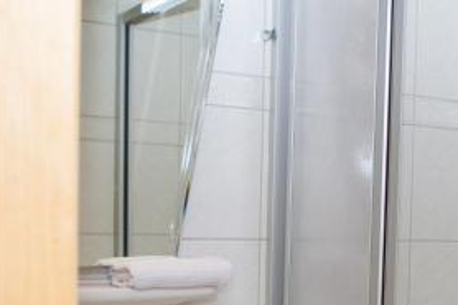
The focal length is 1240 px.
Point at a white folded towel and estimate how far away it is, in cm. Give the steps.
Pixel: (168, 272)
Edge pixels: (98, 264), (233, 272)
Span in pixels = √((233 − 98)² + (272 − 264)²) = 135 px
Actual span ≈ 21.0 cm
Distance from the camera = focal length × actual span / span in pixels = 1240 × 21.0 / 135 = 192.9 cm
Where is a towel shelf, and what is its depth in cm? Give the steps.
Pixel: (134, 300)
Edge pixels: (79, 304), (214, 294)
Span in pixels = √((214 − 79)² + (304 − 294)²) = 135 px
Actual span ≈ 20.8 cm
Distance from the camera = focal length × actual span / span in pixels = 1240 × 20.8 / 135 = 191.1 cm
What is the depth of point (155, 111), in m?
1.970
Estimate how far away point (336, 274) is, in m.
1.898
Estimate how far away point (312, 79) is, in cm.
197.8
